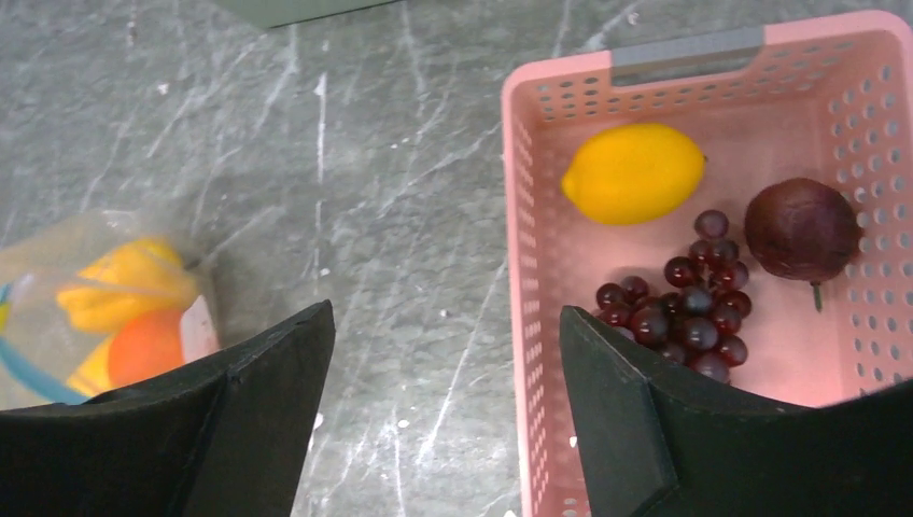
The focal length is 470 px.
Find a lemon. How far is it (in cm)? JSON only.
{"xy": [635, 171], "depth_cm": 28.1}
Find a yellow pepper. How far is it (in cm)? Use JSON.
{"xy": [141, 279], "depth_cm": 36.6}
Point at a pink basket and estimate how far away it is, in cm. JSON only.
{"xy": [803, 115], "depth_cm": 31.4}
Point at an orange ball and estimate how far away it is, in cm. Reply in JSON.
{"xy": [143, 354], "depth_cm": 33.4}
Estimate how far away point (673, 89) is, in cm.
29.8
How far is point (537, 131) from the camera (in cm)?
35.1
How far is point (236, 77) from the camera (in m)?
0.436
